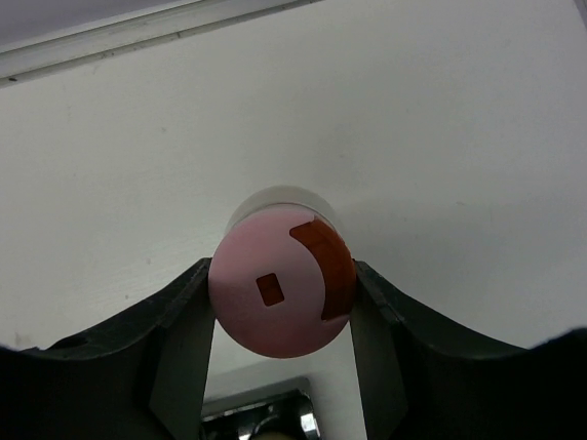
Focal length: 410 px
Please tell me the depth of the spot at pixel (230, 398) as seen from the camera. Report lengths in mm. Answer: 360 mm.
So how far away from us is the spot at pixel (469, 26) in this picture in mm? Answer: 411 mm.
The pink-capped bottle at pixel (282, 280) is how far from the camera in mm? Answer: 123 mm.
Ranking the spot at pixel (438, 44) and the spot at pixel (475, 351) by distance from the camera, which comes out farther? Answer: The spot at pixel (438, 44).
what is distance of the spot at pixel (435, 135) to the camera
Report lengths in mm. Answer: 397 mm.
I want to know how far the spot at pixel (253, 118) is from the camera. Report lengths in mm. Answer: 400 mm.
